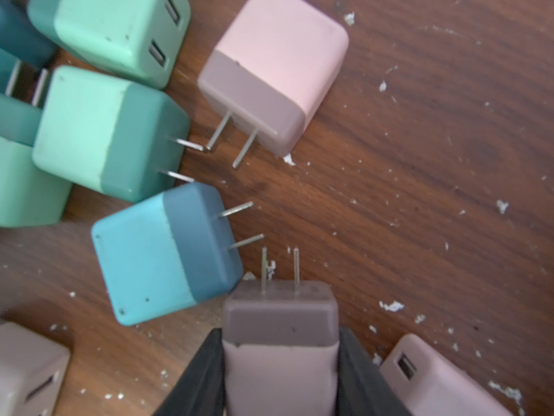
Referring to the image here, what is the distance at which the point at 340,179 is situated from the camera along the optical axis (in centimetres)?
11.7

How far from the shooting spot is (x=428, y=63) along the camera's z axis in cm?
12.0

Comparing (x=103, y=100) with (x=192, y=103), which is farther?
(x=192, y=103)

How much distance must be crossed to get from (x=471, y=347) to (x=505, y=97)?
114 millimetres

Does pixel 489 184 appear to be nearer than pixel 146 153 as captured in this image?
No

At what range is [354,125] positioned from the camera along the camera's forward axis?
0.119 m

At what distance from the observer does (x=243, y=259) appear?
0.378 ft

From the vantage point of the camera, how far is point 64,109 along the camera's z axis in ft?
0.304

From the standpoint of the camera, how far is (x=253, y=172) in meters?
0.118

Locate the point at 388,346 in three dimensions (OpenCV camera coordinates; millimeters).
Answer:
(52, 61, 111)

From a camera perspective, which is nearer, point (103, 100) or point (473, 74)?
point (103, 100)

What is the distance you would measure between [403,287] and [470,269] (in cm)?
3.3

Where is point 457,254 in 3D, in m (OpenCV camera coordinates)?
(0.086, 0.021, 0.113)

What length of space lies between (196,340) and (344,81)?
5.61 inches

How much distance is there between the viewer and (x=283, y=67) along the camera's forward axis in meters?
0.091

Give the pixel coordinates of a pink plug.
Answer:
(280, 324)

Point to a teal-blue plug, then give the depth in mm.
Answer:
(162, 252), 90 mm

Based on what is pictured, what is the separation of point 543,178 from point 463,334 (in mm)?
80

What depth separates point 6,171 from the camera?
94 mm
